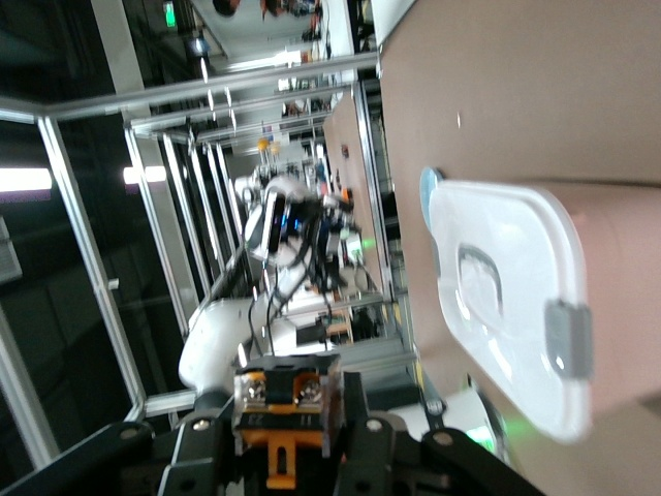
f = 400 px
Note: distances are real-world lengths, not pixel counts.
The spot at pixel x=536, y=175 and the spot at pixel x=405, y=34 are 27.0 in apart.
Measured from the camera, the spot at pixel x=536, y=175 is 23.1 in away.
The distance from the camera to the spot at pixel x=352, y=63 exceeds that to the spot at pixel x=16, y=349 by 15.5 in.
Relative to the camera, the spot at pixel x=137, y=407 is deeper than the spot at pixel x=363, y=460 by 58.3 in.
